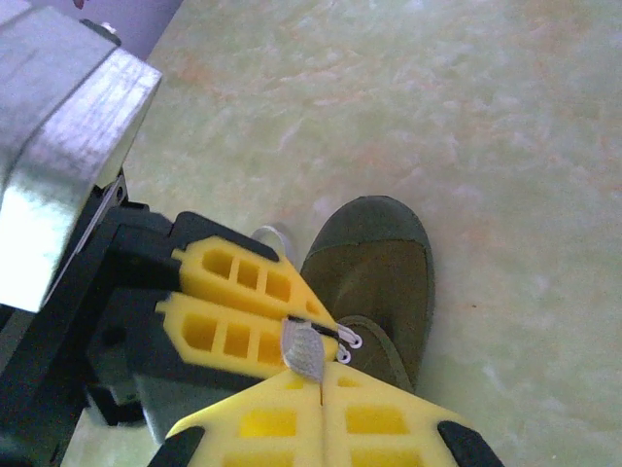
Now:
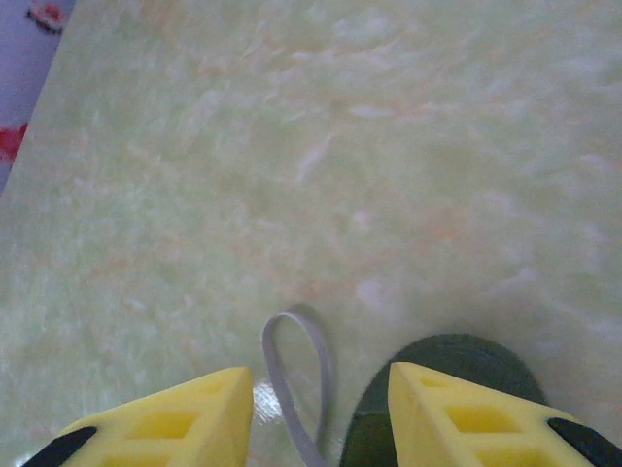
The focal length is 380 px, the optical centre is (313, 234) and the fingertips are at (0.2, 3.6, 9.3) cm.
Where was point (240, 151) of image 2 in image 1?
[242, 139]
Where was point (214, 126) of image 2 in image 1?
[226, 129]
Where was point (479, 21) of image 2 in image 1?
[389, 46]
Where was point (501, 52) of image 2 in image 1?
[401, 58]
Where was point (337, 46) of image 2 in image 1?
[308, 70]
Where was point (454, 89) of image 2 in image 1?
[375, 81]
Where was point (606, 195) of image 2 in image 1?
[458, 119]
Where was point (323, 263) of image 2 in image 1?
[292, 194]
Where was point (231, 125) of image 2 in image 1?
[238, 126]
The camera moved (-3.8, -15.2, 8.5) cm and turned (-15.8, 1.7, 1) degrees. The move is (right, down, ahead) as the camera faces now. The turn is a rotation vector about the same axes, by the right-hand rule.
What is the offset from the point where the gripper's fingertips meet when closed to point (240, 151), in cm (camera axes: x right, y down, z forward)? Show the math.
In image 1: (242, 139)
Lens distortion: small
With the camera's turn undone = (242, 139) rotated by (15.8, -1.7, -1) degrees = (218, 17)
Shift in y = 17 - 151 = -134 px
Pixels from centre = 17 - 234 = -217 px
Depth = (focal length · move down - pixels from centre · move ahead) / shift = (380 · (-15.2) - (-217) · 8.5) / (-134) = (-5776 - (-1844.5)) / (-134) = -3931.5 / (-134) = 29.3 cm
Right of the camera = (x - centre x) · depth / focal length = (240 - 313) · 29.3 / 380 = -5.6 cm
Down from the camera = (y - centre y) · depth / focal length = (151 - 234) · 29.3 / 380 = -6.4 cm
From the fingertips = (right, down, depth) - fingertips = (-5.6, -6.4, 29.3) - (0.2, 3.6, 9.3) = (-5.8, -10.0, 20.0) cm
Would closing now pinch that exact spot? no
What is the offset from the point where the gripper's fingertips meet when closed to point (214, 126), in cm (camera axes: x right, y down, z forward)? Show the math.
In image 1: (226, 129)
Lens distortion: small
With the camera's turn undone = (226, 129) rotated by (15.8, -1.7, -1) degrees = (199, 4)
Shift in y = 4 - 126 = -122 px
Pixels from centre = 4 - 234 = -230 px
Depth = (focal length · move down - pixels from centre · move ahead) / shift = (380 · (-15.2) - (-230) · 8.5) / (-122) = (-5776 - (-1955)) / (-122) = -3821 / (-122) = 31.3 cm
Right of the camera = (x - centre x) · depth / focal length = (214 - 313) · 31.3 / 380 = -8.2 cm
Down from the camera = (y - centre y) · depth / focal length = (126 - 234) · 31.3 / 380 = -8.9 cm
From the fingertips = (right, down, depth) - fingertips = (-8.2, -8.9, 31.3) - (0.2, 3.6, 9.3) = (-8.4, -12.5, 22.0) cm
Would closing now pinch that exact spot? no
